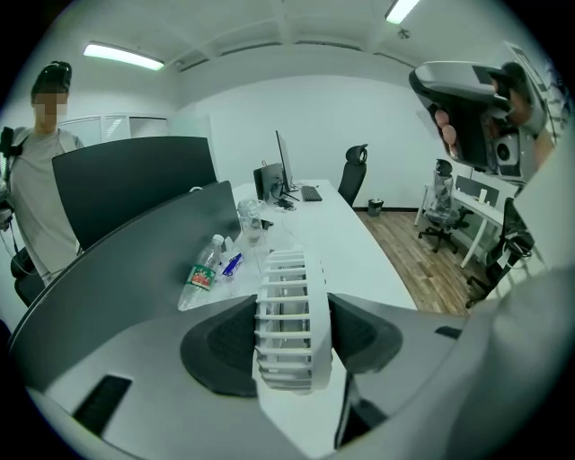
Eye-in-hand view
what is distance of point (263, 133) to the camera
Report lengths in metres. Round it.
Its depth is about 2.1 meters.
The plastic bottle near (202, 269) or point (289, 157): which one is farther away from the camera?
Point (289, 157) sits farther back.
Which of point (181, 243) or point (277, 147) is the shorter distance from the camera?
I'd say point (181, 243).
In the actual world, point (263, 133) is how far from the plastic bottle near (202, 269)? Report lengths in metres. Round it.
Roughly 2.5 meters in a straight line.
